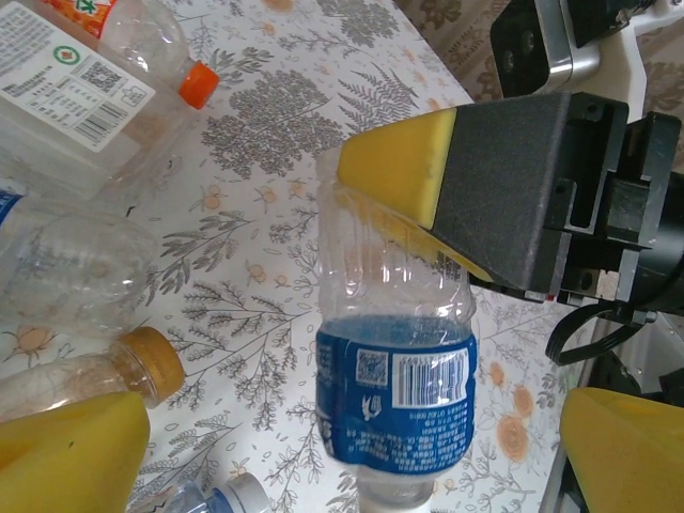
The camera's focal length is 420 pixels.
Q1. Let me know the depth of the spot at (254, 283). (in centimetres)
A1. 29.7 cm

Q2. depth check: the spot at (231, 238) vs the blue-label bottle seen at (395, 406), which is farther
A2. The spot at (231, 238)

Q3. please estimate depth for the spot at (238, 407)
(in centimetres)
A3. 25.8 cm

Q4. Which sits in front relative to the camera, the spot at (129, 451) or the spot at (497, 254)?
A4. The spot at (129, 451)

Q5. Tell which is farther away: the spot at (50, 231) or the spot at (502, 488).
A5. The spot at (502, 488)

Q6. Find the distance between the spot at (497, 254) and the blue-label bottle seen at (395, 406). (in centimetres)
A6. 5.3 cm

